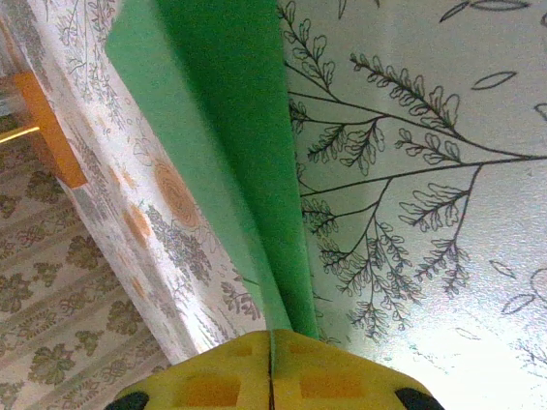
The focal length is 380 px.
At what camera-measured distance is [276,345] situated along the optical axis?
0.08 meters

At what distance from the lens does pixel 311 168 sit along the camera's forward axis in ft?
0.35

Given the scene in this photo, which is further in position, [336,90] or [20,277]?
[20,277]

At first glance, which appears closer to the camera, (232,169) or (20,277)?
(232,169)

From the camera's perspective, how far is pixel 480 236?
0.07m

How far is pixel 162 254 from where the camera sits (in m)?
0.30

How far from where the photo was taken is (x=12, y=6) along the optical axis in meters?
0.29

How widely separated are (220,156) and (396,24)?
0.268ft

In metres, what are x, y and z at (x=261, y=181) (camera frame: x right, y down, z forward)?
(-0.004, -0.008, 0.125)

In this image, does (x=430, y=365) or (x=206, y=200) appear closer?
(x=430, y=365)

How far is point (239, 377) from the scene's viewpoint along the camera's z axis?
0.226 ft

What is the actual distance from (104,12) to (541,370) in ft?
0.64

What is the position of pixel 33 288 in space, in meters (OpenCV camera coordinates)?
(-0.411, 0.143, 0.633)

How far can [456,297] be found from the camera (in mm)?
87

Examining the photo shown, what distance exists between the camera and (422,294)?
3.75 inches

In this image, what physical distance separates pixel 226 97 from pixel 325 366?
0.08 m

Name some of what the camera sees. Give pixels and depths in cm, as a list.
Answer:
- green paper plane (230, 117): 12.0 cm

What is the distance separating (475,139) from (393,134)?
0.02 m
